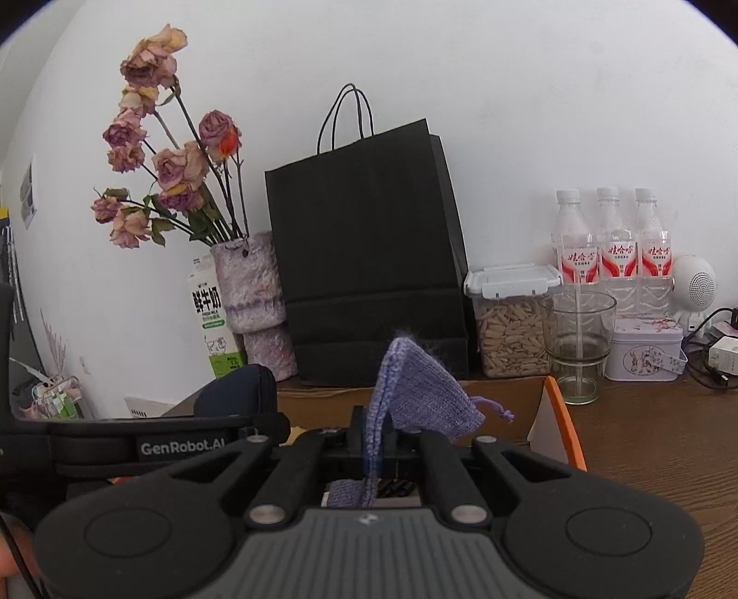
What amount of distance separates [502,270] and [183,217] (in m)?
0.55

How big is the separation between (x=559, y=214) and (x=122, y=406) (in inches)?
59.78

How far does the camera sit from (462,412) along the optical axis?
140 mm

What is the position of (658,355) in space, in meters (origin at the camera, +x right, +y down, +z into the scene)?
(0.334, 0.026, 0.292)

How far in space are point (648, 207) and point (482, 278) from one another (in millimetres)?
274

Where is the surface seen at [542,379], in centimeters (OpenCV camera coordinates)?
(14.3, 3.9, 25.7)

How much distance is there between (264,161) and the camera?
54.0cm

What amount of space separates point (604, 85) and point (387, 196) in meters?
0.38

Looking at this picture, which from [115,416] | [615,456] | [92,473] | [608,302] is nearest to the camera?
[92,473]

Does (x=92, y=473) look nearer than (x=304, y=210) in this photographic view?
Yes

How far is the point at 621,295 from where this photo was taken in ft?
1.21

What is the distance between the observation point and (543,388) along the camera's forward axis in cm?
25.8

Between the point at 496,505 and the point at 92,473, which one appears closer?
the point at 496,505

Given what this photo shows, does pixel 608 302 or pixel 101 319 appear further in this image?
pixel 101 319

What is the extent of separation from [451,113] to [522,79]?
0.12 metres

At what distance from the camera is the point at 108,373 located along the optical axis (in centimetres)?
106.3

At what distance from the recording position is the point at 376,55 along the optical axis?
1.349 feet

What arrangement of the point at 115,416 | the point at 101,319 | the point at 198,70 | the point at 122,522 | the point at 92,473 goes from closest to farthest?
the point at 122,522 < the point at 92,473 < the point at 198,70 < the point at 101,319 < the point at 115,416

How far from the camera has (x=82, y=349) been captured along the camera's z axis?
1.12 metres

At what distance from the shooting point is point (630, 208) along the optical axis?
349 mm

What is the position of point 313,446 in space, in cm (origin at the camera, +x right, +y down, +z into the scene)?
(-1.5, 3.1, 8.9)

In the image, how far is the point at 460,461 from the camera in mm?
78

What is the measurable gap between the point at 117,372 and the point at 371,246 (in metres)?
1.15
